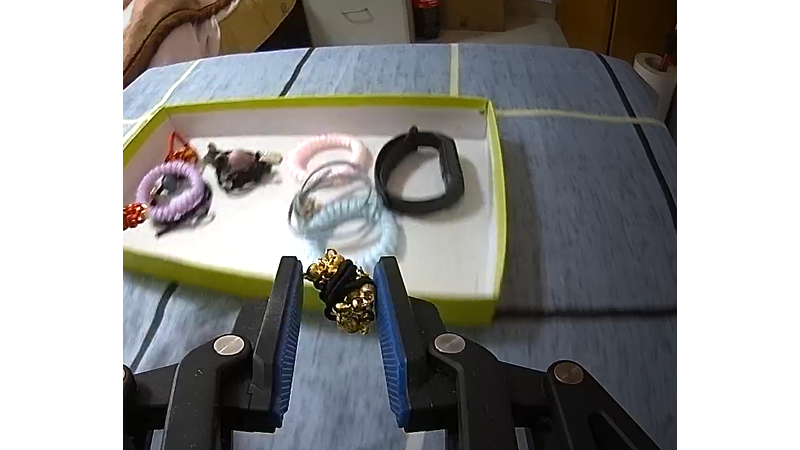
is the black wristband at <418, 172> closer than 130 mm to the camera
no
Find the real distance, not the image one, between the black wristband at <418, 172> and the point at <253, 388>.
It comes to 202 mm.
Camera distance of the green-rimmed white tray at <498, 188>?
Close to 209 mm.
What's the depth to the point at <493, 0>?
Estimated at 1347 mm.
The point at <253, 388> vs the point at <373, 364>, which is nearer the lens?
The point at <253, 388> is closest.
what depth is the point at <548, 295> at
Looks like 193 mm.
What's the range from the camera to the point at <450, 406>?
Roughly 70 mm.
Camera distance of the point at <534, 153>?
259 mm from the camera.
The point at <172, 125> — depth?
Estimated at 300 mm.
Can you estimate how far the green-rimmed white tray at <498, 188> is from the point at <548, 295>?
Looks like 63 mm.
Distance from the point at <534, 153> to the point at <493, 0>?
Roughly 1394 mm in a straight line.
